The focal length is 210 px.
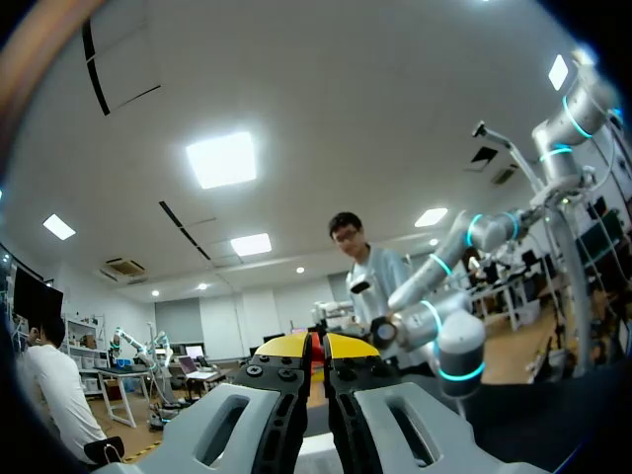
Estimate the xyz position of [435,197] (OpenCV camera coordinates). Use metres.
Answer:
(2.124, -0.855, 3.383)

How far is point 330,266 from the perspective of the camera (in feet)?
16.133

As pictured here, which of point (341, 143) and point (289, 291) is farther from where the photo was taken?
point (289, 291)

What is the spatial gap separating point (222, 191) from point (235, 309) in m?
3.744

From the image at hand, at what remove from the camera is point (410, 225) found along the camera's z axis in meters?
4.235

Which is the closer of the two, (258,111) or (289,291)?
(258,111)

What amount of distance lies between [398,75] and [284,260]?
11.668ft

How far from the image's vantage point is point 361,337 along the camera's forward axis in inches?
15.08

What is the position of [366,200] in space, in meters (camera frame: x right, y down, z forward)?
(0.688, -0.648, 3.032)

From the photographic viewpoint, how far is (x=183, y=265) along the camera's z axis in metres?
3.250

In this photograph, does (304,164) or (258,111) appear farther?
(304,164)

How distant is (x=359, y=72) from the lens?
4.073ft

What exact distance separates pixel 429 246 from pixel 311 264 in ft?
11.186

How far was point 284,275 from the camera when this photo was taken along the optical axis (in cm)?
470.9

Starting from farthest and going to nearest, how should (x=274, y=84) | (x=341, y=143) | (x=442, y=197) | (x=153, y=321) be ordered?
1. (x=153, y=321)
2. (x=442, y=197)
3. (x=341, y=143)
4. (x=274, y=84)

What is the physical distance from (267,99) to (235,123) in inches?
13.39

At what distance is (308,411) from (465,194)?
4.542 m

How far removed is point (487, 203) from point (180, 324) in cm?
902.7

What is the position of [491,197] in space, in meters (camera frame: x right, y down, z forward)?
(4.457, -1.213, 4.031)

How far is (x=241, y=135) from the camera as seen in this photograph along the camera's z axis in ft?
4.927

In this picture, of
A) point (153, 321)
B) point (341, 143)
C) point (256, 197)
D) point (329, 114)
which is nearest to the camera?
point (329, 114)

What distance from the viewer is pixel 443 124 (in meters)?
1.853

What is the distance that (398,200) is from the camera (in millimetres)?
3239
